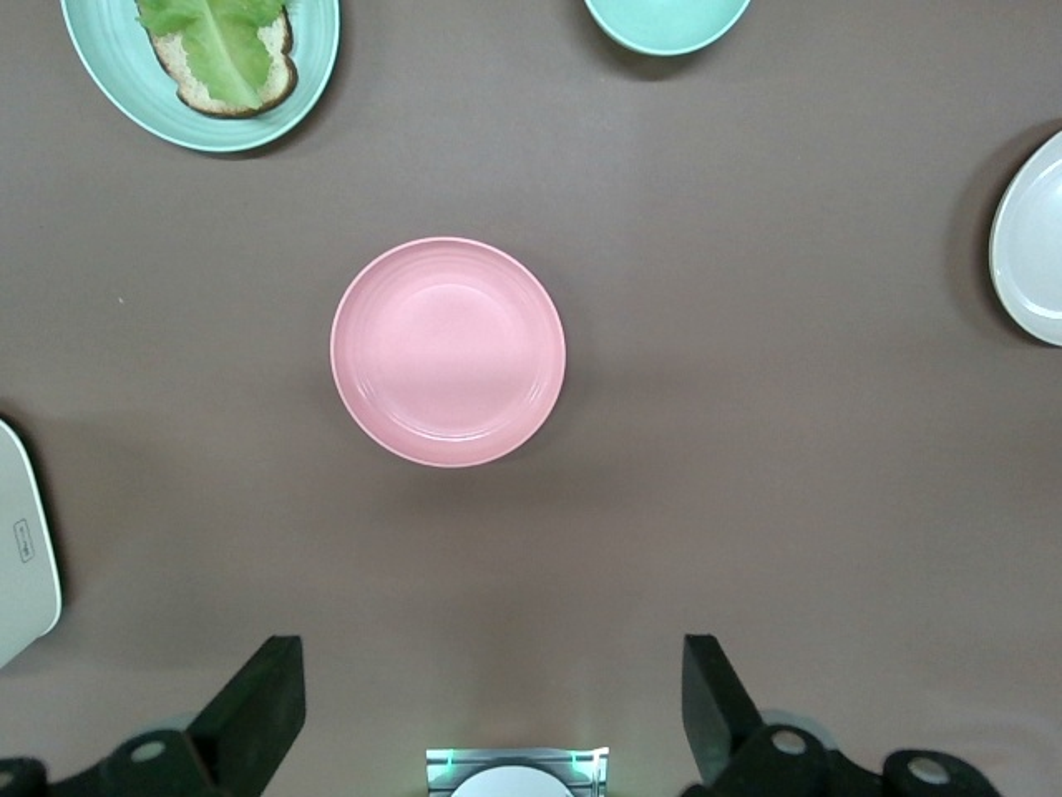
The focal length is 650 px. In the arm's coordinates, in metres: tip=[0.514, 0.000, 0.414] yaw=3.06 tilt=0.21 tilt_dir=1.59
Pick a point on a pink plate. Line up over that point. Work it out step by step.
Pink plate: pixel (447, 351)
Spot straight below the gripper: (512, 337)
Gap right in the image ≈ -0.057 m
Gap up in the image ≈ -0.011 m
Image right, in the arm's axes = (cos(yaw), sin(yaw)) = (cos(3.06), sin(3.06)) = (-0.997, 0.082)
Image up, in the arm's axes = (-sin(yaw), cos(yaw)) = (-0.082, -0.997)
Move = gap right * image right + gap up * image up = -0.057 * (-0.997, 0.082) + (-0.011) * (-0.082, -0.997) = (0.058, 0.006) m
Goal = tip + move = (0.514, 0.000) + (0.058, 0.006) = (0.572, 0.006) m
Distance to move = sqrt(0.058^2 + 0.006^2) = 0.058 m
Already lined up (within 0.02 m)? 0.058 >= 0.02, so no
